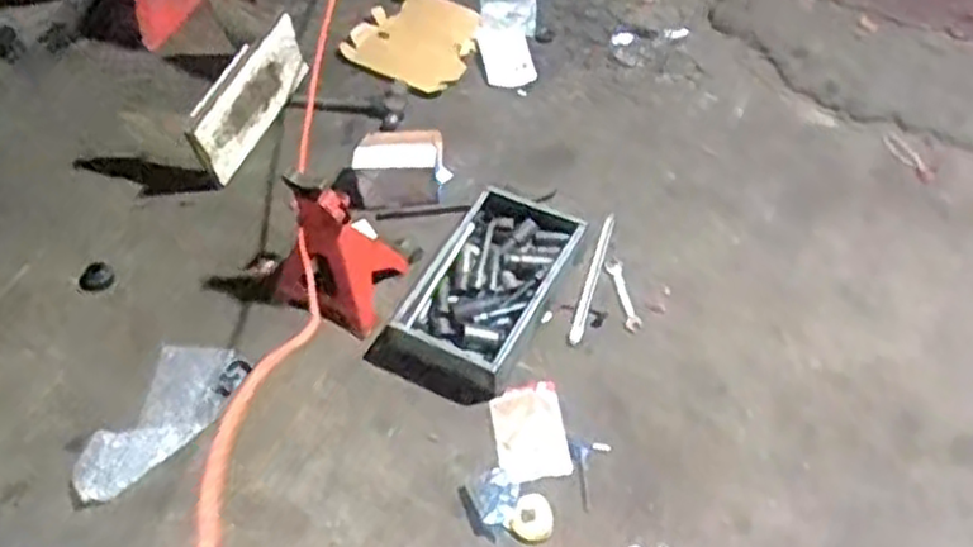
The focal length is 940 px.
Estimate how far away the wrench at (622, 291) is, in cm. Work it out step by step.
Edges: (610, 258), (635, 332)
True size across the view ≈ 13.8 cm
Size in the image = √((635 − 610)² + (332 − 258)²) = 78 px
Depth = focal length × true size ÷ size in the image = 940 × 13.8 ÷ 78 = 166.3 cm
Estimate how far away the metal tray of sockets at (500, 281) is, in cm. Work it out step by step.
Edges: (529, 199), (444, 352)
True size across the view ≈ 29.8 cm
Size in the image = √((529 − 444)² + (352 − 199)²) = 175 px
Depth = focal length × true size ÷ size in the image = 940 × 29.8 ÷ 175 = 160.1 cm
